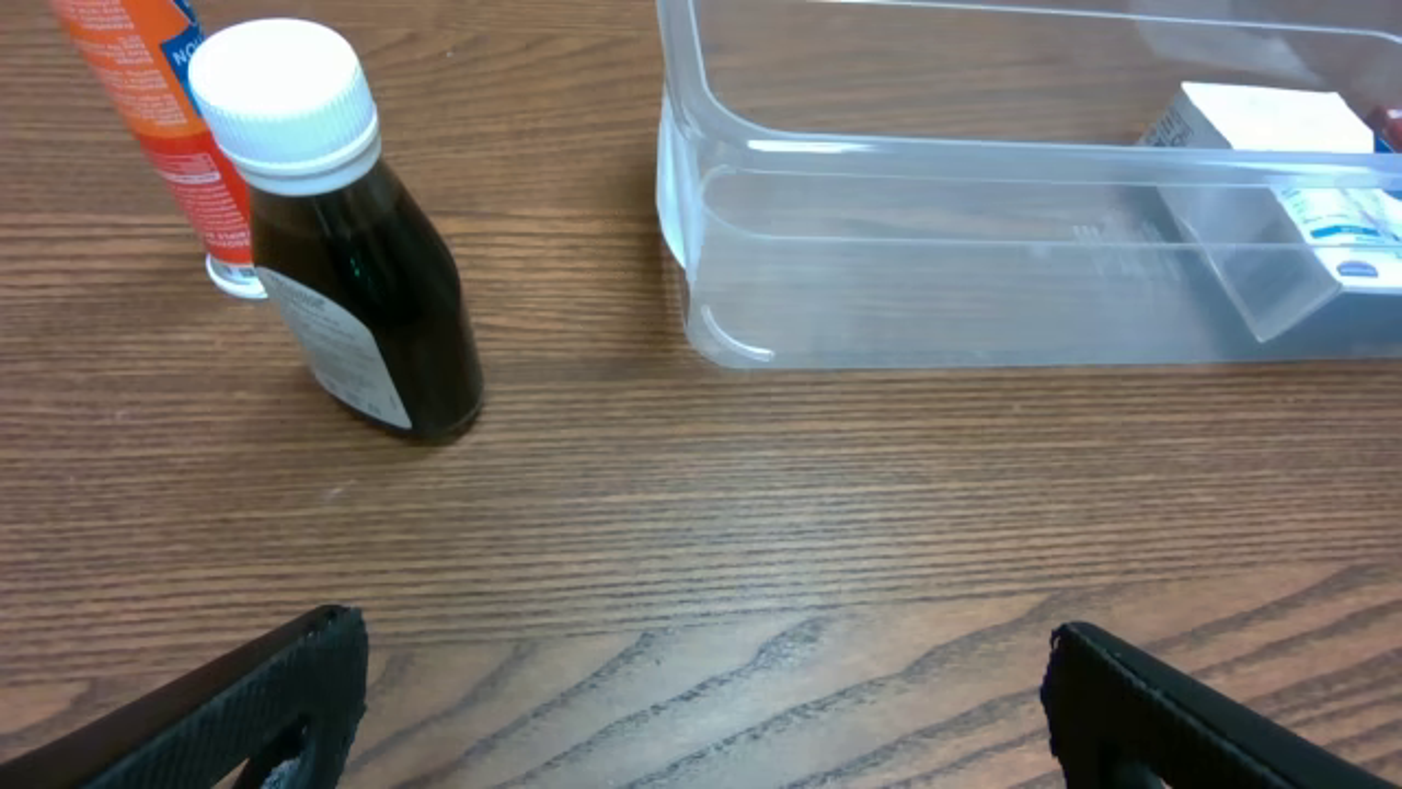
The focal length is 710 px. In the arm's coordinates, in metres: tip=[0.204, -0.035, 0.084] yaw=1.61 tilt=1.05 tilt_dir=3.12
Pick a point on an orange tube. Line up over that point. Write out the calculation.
Orange tube: at (163, 132)
Spot straight below the gripper: (653, 751)
Gap right in the image ≈ -0.140 m
Gap up in the image ≈ 0.135 m
Image right, in the arm's axes = (cos(yaw), sin(yaw)) = (cos(1.61), sin(1.61)) = (-0.039, 0.999)
Image up, in the arm's axes = (-sin(yaw), cos(yaw)) = (-0.999, -0.039)
Move = gap right * image right + gap up * image up = -0.140 * (-0.039, 0.999) + 0.135 * (-0.999, -0.039) = (-0.129, -0.145) m
Target = tip + move = (0.204, -0.035) + (-0.129, -0.145) = (0.075, -0.180) m
Distance to move = sqrt((-0.129)^2 + (-0.145)^2) = 0.194 m
Already lined up (within 0.02 m)? 0.194 >= 0.02, so no
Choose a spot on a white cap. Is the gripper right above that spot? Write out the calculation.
White cap: at (285, 101)
Spot straight below the gripper: (653, 751)
Gap right in the image ≈ -0.078 m
Gap up in the image ≈ 0.088 m
Image right, in the arm's axes = (cos(yaw), sin(yaw)) = (cos(1.61), sin(1.61)) = (-0.039, 0.999)
Image up, in the arm's axes = (-sin(yaw), cos(yaw)) = (-0.999, -0.039)
Move = gap right * image right + gap up * image up = -0.078 * (-0.039, 0.999) + 0.088 * (-0.999, -0.039) = (-0.085, -0.081) m
Target = tip + move = (0.204, -0.035) + (-0.085, -0.081) = (0.119, -0.116) m
Distance to move = sqrt((-0.085)^2 + (-0.081)^2) = 0.117 m
Lined up (within 0.02 m)? 0.117 >= 0.02, so no
